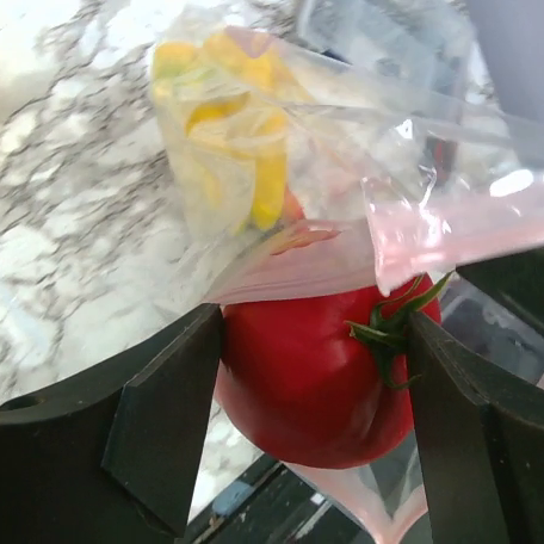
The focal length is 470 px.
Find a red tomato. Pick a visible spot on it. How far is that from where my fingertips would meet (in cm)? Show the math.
Where the fingertips would meet: at (310, 322), depth ~ 14.9 cm
Red tomato: at (301, 388), depth ~ 13.2 cm
Forward = object depth - fingertip depth = 13.2 - 14.9 = -1.7 cm
Right of the fingertips ~ -0.2 cm
Down from the fingertips ~ 1.7 cm
Distance = sqrt(forward**2 + right**2 + down**2) = sqrt((-1.7)**2 + (-0.2)**2 + 1.7**2) = 2.4 cm
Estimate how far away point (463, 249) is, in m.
0.114
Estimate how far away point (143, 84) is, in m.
0.372
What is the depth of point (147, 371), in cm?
9.2
